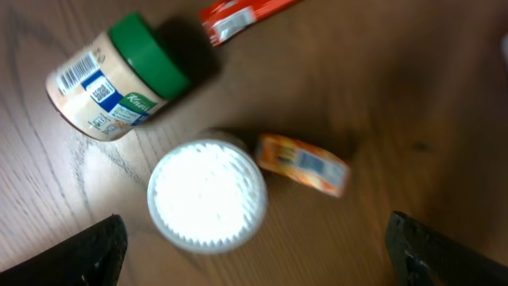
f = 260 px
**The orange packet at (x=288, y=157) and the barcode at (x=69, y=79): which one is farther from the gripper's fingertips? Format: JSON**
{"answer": "barcode"}

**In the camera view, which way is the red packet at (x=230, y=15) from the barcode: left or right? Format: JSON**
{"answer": "right"}

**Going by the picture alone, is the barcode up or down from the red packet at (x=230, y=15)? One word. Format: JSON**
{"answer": "down"}

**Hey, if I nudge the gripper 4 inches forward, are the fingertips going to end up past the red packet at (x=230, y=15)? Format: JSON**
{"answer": false}

